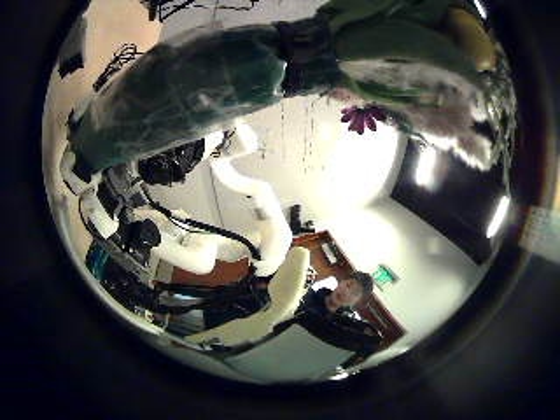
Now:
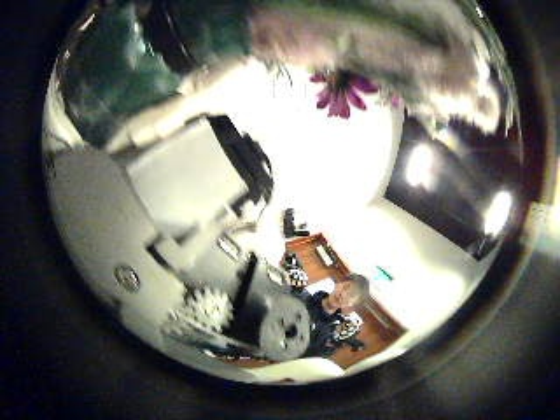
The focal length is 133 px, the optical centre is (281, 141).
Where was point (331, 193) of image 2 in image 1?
[338, 191]
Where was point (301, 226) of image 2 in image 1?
[307, 223]
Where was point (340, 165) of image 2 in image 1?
[347, 163]
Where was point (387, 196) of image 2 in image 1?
[391, 195]
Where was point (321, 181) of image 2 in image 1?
[328, 178]
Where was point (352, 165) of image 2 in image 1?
[359, 163]
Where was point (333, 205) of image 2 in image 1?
[339, 203]
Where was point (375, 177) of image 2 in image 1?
[382, 176]
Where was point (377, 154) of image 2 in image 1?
[384, 153]
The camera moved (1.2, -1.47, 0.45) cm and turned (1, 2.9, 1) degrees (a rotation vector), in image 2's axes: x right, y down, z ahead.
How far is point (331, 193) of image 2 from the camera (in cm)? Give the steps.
In image 1: (338, 191)
Lens distortion: small
With the camera's turn undone = (338, 191) rotated by (-1, -2.9, -1) degrees = (331, 192)
Disparity in y = 192 - 193 = -1 px, too small to triangulate
Depth by eye: about 144.8 cm
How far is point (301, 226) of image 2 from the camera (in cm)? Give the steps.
In image 1: (307, 223)
Lens distortion: too large to triangulate
Depth by eye: about 141.1 cm
